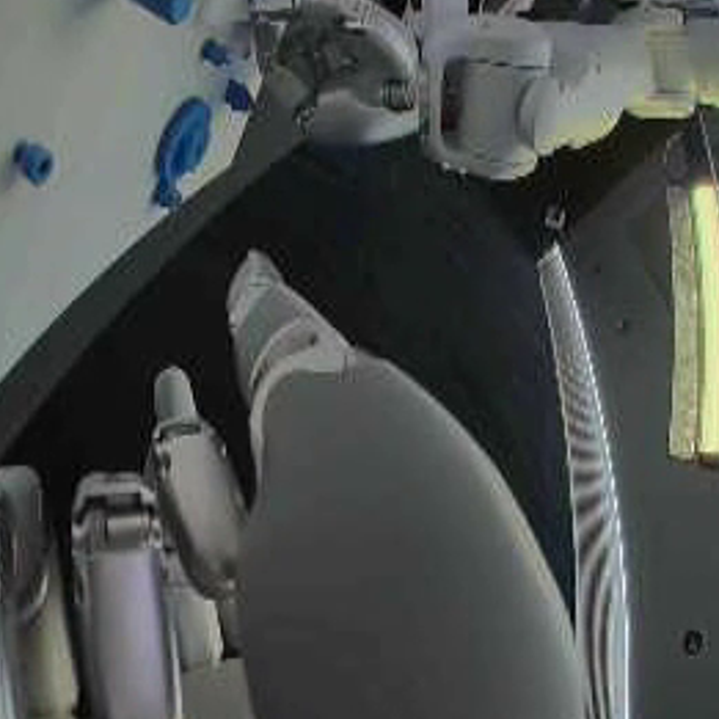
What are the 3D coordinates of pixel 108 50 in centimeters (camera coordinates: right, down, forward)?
(-11.3, -13.0, 13.8)

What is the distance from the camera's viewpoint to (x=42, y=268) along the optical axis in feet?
0.576

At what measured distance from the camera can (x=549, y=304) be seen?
8.968ft

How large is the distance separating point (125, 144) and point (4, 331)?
0.409 ft

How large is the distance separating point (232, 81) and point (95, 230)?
174mm

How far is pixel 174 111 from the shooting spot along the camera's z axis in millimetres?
244

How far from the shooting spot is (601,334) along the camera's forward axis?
2165 millimetres

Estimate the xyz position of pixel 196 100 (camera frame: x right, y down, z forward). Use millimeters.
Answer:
(-119, -171, 259)

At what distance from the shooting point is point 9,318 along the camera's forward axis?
0.525ft

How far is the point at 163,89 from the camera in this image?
212 mm

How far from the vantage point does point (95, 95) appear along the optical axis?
0.147 m

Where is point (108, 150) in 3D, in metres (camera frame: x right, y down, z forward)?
(-0.148, -0.112, 0.189)

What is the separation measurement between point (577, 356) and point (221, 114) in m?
2.432

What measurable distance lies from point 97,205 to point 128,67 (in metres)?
0.083

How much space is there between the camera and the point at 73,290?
0.746 feet

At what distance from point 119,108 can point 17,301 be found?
0.112 meters

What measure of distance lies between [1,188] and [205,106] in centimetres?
18.9

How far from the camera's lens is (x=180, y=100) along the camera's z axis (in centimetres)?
24.2
